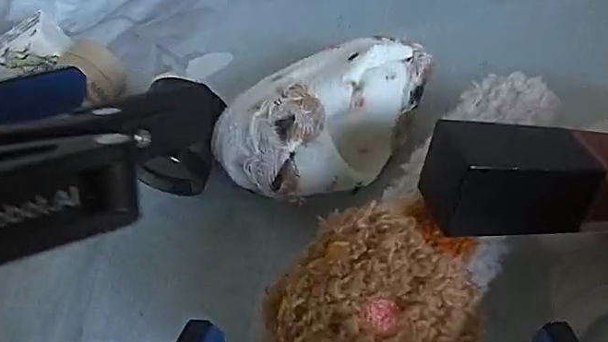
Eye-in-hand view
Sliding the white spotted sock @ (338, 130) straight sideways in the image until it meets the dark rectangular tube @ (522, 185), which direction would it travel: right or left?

right

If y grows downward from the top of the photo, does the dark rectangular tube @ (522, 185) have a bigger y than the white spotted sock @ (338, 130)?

yes

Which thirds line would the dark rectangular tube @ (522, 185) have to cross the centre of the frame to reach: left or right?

left

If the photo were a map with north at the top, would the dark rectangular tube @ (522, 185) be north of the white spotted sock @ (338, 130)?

no

